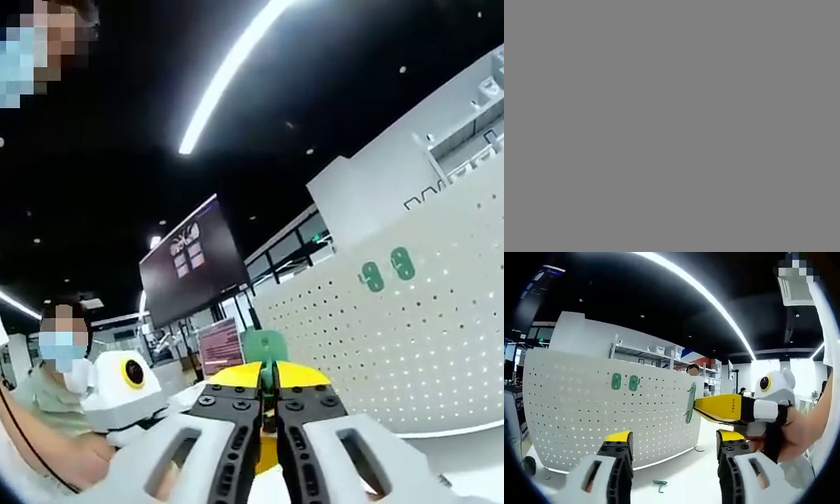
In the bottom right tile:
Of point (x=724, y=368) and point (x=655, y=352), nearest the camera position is point (x=655, y=352).
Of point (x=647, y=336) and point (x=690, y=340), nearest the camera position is point (x=647, y=336).
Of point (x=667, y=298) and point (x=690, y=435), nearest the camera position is point (x=690, y=435).
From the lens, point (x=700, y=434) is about sixty-seven centimetres away.
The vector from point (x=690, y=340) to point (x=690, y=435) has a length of three hundred fifty-three centimetres.
